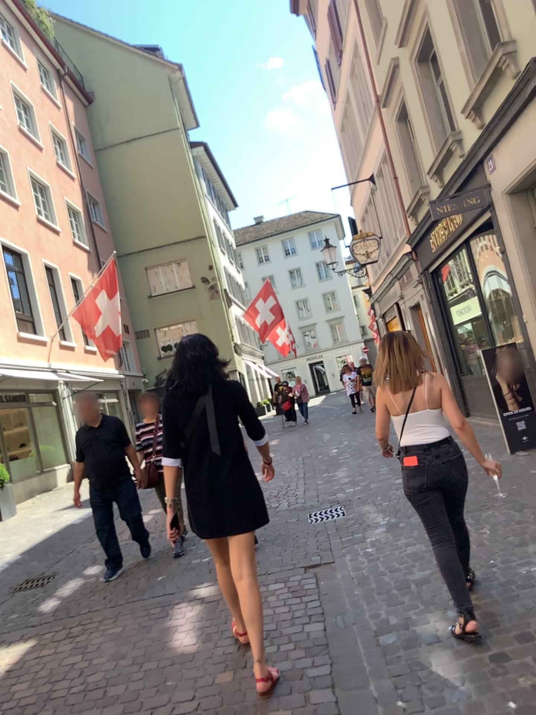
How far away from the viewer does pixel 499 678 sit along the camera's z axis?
2391 millimetres

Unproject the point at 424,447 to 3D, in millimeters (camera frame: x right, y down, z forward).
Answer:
(797, 469, 3039)

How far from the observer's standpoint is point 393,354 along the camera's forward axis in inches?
121

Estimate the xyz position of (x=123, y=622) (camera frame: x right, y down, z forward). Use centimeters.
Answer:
(-98, 180, 399)

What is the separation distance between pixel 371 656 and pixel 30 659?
84.2 inches

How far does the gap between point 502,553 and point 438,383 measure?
1448 millimetres

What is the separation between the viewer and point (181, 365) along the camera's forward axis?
9.66ft

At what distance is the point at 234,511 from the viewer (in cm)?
284

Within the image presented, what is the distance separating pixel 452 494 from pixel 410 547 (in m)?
1.51

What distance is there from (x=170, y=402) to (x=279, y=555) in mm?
2302

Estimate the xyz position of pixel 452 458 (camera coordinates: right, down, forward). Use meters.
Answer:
(0.93, 0.52, 3.01)

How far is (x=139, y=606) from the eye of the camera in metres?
4.28

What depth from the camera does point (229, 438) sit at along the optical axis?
9.51 ft

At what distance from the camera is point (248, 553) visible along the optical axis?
2.89 meters

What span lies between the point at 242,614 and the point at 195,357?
1254 millimetres

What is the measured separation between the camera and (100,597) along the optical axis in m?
4.67

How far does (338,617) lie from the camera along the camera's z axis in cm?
338
